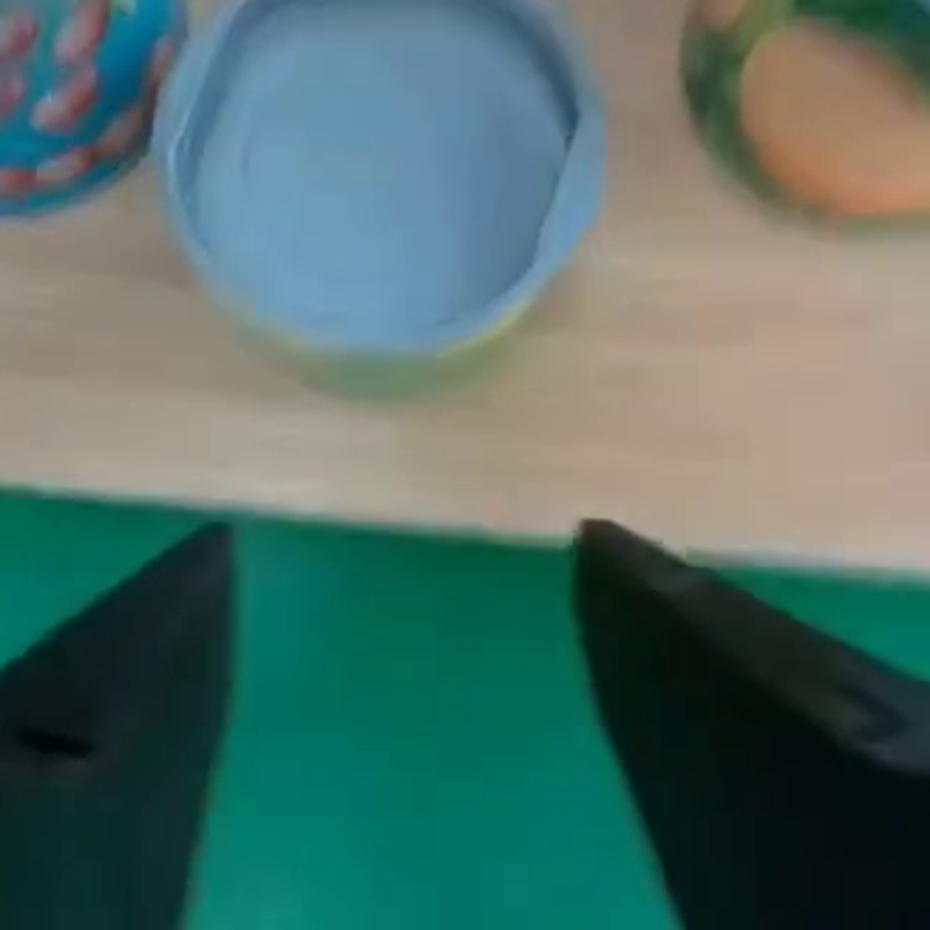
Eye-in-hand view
Query: Measure the width of the can at (381,137) from the image.
a) 58.1 centimeters
b) 13.7 centimeters
c) 6.7 centimeters
d) 28.2 centimeters
Result: c)
Query: Depth to the can at (381,137), please.
a) 27.0 centimeters
b) 7.5 centimeters
c) 51.1 centimeters
d) 14.3 centimeters
Result: d)
